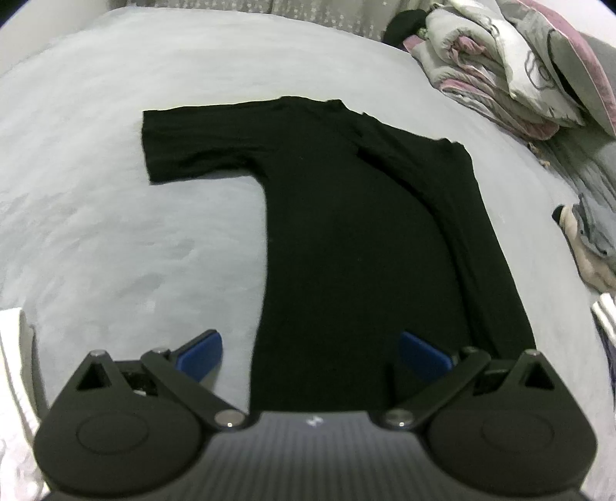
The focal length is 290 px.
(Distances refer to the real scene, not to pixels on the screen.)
Pixel (308, 483) and pixel (343, 209) sit about 22.0 cm from each other.
Of pixel (449, 246) and pixel (401, 49), the one with the larger depth is pixel (401, 49).
Relative to the camera, pixel (343, 209) sits at a depth of 24.1 cm.
